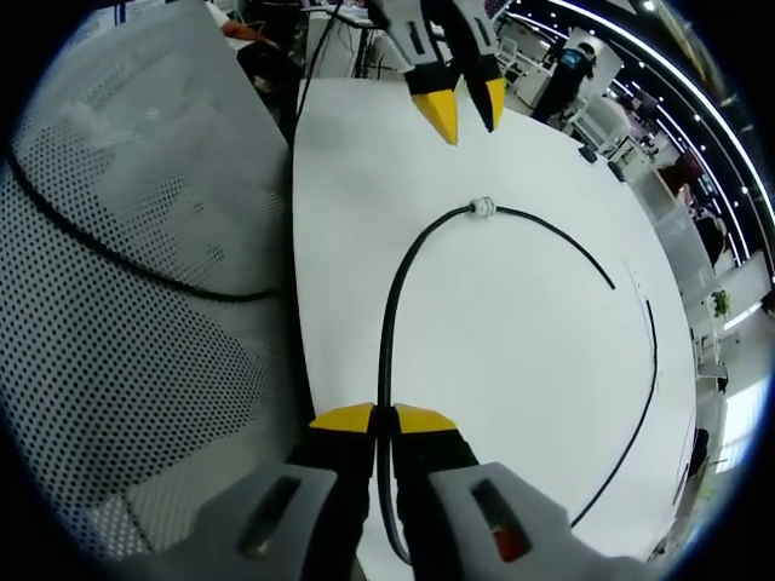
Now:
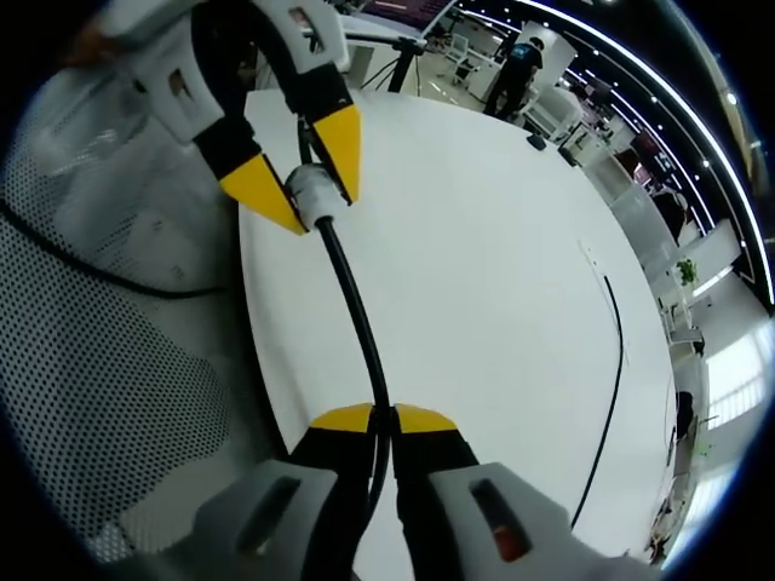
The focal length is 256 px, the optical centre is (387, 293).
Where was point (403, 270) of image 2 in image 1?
[458, 278]
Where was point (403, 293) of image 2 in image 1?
[457, 301]
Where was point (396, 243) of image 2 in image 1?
[453, 249]
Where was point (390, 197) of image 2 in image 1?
[448, 201]
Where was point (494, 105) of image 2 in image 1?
[544, 112]
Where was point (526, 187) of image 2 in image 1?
[577, 201]
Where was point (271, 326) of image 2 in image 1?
[321, 323]
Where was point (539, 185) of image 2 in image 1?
[590, 200]
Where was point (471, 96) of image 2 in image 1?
[520, 100]
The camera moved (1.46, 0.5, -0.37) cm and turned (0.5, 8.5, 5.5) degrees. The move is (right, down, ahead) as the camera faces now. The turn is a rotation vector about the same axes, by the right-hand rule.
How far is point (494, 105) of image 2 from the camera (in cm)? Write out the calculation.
In image 1: (544, 112)
Lens distortion: too large to triangulate
Depth by eye ≈ 264.9 cm
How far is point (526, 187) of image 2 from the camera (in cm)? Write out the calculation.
In image 1: (577, 201)
Lens distortion: too large to triangulate
Depth by eye ≈ 42.6 cm
